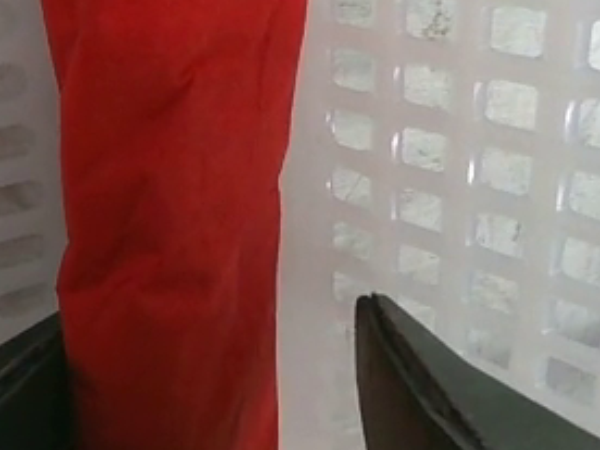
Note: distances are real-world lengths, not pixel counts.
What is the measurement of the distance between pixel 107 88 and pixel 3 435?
1.72 inches

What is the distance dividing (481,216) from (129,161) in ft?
0.185

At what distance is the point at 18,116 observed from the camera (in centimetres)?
13.4

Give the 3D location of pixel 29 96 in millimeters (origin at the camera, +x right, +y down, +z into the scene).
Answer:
(-43, -20, 134)

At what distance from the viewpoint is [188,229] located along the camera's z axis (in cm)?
10.8

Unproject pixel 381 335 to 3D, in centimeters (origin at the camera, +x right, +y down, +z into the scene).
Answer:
(1.2, 1.6, 12.8)

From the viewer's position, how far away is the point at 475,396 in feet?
0.319

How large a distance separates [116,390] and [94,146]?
33mm

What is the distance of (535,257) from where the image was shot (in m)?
0.128

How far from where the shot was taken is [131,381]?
4.46 inches

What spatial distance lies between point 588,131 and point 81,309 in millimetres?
71

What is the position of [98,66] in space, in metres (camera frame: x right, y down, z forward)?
(-0.024, -0.019, 0.100)

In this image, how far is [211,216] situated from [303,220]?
2.31 inches

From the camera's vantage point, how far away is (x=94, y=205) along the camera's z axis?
0.352 feet

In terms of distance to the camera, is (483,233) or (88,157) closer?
(88,157)

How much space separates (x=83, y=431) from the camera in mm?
119

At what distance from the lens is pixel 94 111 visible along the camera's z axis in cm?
10.3

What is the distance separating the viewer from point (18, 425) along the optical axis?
10.7 centimetres

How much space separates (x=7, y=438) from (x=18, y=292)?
0.047 m
